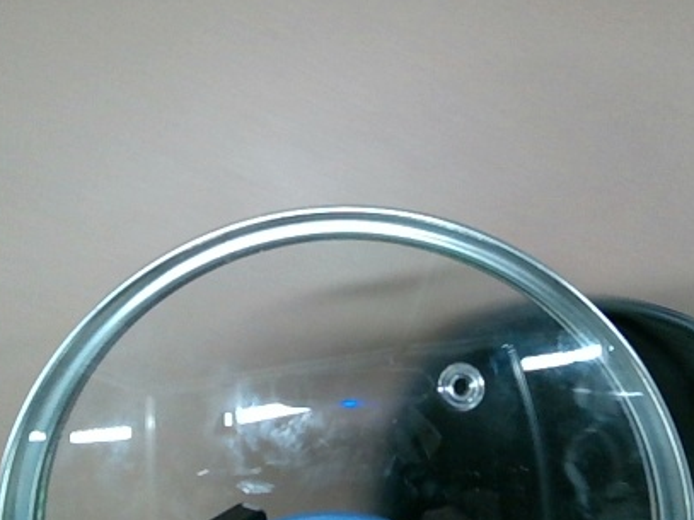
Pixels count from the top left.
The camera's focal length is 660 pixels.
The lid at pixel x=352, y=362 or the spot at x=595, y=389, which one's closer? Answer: The spot at x=595, y=389 is in front.
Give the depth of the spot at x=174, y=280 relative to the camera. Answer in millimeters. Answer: Maybe 170 millimeters.
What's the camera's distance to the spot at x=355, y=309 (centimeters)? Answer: It's roughly 32.2 centimeters from the lens.
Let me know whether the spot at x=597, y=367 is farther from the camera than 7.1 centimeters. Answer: Yes.
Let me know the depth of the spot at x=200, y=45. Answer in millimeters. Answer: Somewhere near 322 millimeters.
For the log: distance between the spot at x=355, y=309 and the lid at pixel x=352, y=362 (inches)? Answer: 1.2 inches
